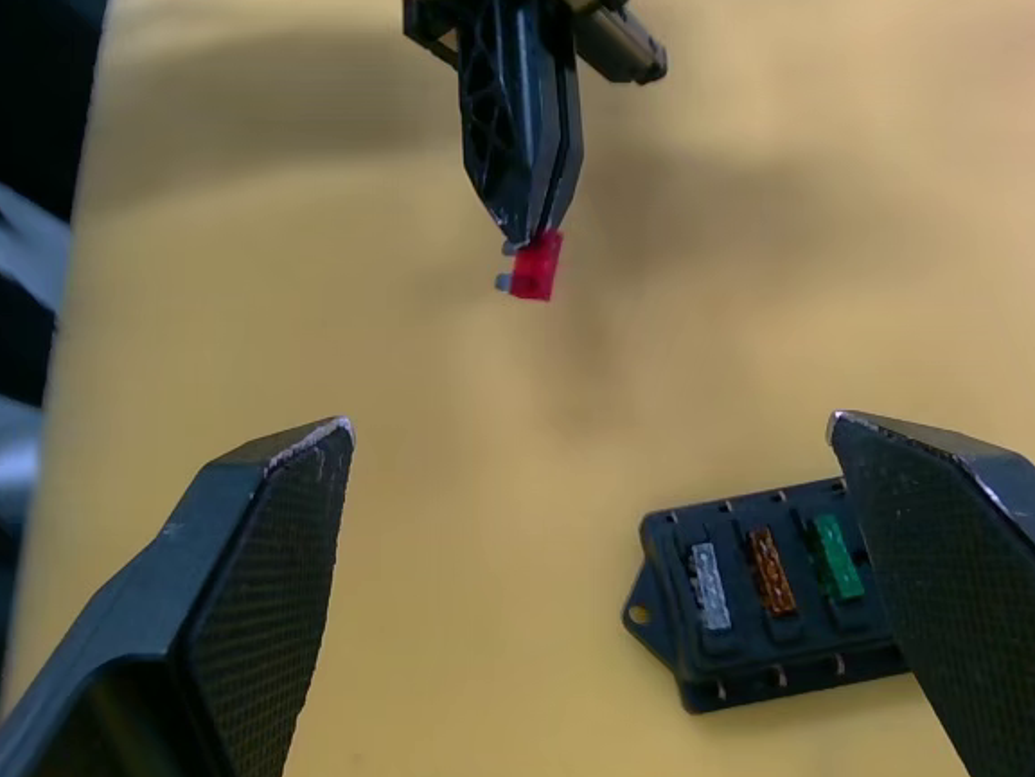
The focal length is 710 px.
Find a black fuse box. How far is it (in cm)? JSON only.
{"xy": [775, 603], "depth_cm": 16.2}
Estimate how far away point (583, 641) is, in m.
0.185
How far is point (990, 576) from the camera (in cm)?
6.9
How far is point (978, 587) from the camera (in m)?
0.071
